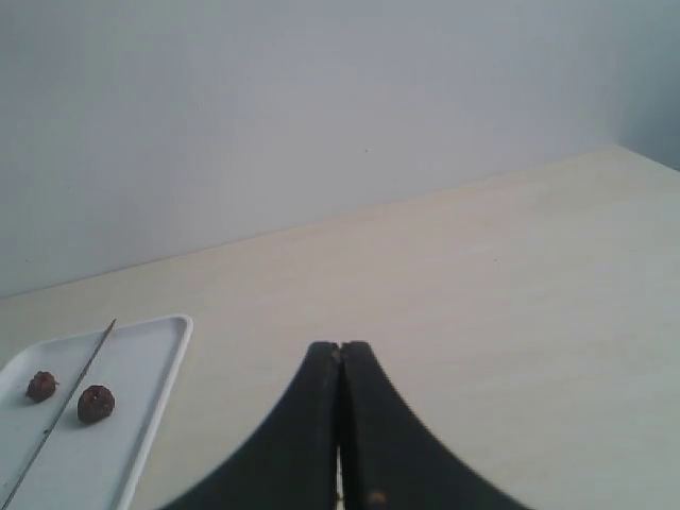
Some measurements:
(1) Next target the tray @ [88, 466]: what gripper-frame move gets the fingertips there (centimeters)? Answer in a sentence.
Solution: The arm brings its fingertips to the tray by translating the gripper 18.1 cm to the left, 22.5 cm down and 20.6 cm forward.
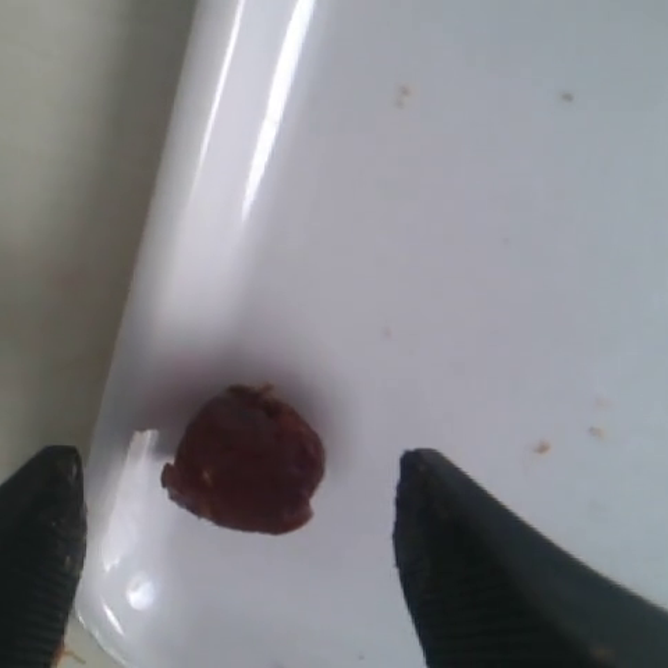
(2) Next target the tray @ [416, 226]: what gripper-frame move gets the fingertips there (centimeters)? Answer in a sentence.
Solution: The arm brings its fingertips to the tray by translating the gripper 3.3 cm to the right, 4.2 cm up and 1.9 cm forward.
